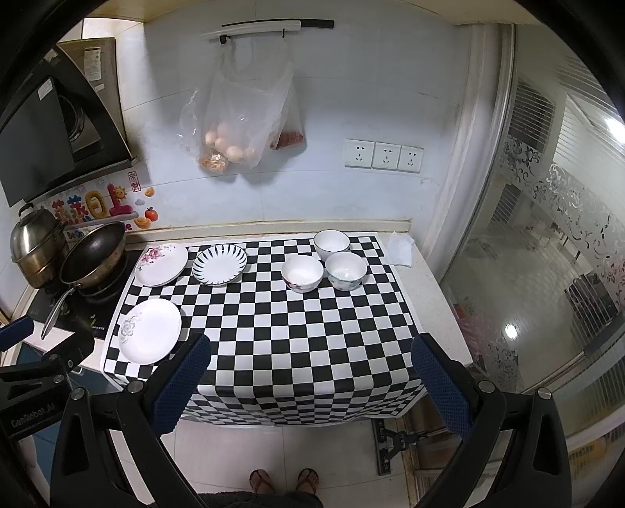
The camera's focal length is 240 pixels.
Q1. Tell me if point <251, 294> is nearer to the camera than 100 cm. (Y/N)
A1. Y

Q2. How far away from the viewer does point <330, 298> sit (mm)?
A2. 658

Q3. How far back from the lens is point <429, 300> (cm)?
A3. 65.5

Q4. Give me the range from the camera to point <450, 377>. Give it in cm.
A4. 7.4

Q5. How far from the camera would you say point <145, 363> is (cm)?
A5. 46.9

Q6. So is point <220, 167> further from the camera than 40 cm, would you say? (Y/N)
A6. Y

